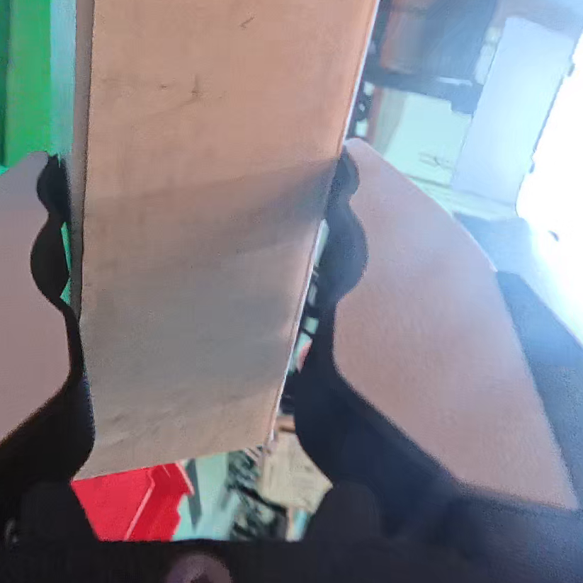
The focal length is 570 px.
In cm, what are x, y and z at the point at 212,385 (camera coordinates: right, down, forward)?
(-2.0, 2.1, 13.9)

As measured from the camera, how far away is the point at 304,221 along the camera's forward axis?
0.395 feet

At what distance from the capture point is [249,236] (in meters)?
0.117

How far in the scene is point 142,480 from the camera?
594 mm

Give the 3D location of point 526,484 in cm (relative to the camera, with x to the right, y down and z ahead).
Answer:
(2.4, 1.9, 7.1)

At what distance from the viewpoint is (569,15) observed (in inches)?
21.45

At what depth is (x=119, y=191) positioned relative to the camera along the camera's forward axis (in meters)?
0.100

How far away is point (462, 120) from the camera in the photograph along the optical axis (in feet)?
12.288

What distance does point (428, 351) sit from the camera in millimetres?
83

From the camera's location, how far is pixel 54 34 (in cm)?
11.4

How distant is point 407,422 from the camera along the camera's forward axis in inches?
2.93
